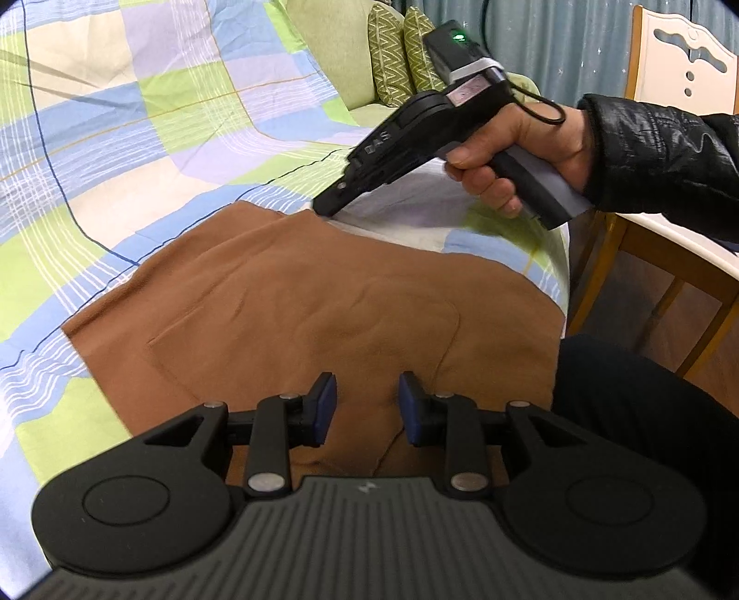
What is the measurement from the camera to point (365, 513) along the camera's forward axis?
0.170 feet

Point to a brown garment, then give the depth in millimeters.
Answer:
(300, 300), 212 millimeters

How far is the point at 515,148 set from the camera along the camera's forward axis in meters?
0.238

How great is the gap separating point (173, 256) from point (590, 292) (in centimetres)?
76.2

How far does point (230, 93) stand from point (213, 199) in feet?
0.963

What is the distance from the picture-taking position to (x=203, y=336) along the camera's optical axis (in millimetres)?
188

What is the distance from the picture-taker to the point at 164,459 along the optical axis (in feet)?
0.196

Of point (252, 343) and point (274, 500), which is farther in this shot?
point (252, 343)

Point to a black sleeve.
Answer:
(656, 151)

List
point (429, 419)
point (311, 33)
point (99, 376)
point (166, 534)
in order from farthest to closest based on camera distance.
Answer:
point (311, 33), point (99, 376), point (429, 419), point (166, 534)

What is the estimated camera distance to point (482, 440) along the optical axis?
74 mm

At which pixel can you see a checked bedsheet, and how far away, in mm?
[139,116], 364 mm

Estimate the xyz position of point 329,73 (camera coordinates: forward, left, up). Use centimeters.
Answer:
(75.7, 10.5, 60.4)

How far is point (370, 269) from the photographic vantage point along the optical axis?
9.30 inches

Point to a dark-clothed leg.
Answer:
(645, 415)

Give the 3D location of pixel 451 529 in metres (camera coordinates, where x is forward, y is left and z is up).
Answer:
(0.047, -0.014, -0.038)

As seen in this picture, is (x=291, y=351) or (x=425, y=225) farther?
(x=425, y=225)

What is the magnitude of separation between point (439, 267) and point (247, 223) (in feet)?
0.555

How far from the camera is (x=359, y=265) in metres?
0.240

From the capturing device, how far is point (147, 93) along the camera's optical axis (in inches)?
14.33

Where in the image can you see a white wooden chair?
(675,70)

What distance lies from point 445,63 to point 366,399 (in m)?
0.249
